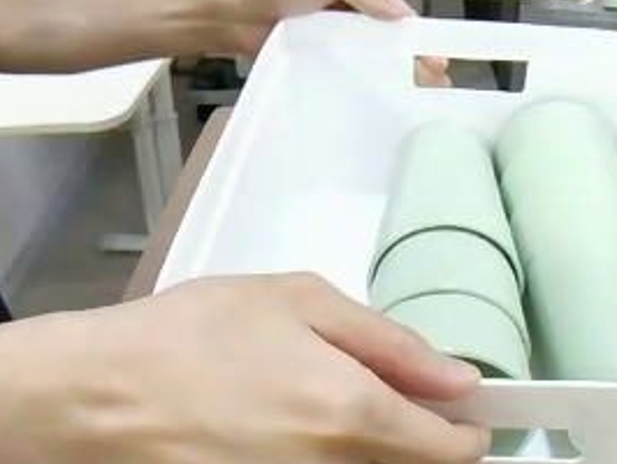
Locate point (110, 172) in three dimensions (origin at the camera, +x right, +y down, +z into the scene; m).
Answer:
(-0.684, -0.213, 2.853)

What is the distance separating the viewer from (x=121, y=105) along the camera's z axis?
1.14 m

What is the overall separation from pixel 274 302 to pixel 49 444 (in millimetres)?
86

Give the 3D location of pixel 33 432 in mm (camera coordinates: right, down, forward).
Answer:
(-89, 61, 255)

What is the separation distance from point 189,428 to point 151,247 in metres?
0.60

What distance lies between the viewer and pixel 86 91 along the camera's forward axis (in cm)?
118.6

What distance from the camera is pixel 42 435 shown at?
255 mm

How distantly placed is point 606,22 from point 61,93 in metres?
1.26

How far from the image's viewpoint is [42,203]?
2497mm

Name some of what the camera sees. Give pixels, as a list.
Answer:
- cups (525, 251)

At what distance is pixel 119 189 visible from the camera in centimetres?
276.9

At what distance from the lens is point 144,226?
2579 millimetres

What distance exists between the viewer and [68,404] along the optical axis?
0.25 meters

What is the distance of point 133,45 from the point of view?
621 mm

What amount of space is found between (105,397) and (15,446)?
0.04 m
